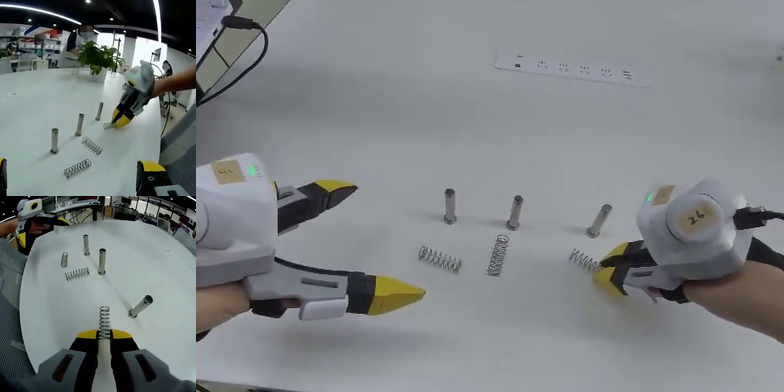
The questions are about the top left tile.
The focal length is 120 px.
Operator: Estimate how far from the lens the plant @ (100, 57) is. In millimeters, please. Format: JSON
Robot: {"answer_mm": 861}
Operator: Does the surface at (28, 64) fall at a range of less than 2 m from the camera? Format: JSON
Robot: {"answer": false}
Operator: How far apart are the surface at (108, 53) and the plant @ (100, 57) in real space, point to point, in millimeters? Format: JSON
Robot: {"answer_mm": 78}
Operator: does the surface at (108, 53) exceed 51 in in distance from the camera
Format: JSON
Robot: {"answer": false}
